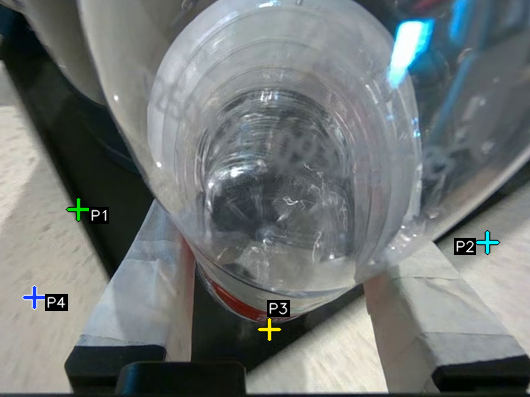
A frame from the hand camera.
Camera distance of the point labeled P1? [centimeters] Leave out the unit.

20.8

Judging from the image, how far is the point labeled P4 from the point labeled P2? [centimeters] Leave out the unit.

27.4

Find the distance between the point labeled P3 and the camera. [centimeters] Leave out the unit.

20.0

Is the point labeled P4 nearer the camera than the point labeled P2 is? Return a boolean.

True

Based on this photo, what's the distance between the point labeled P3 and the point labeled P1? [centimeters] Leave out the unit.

12.8

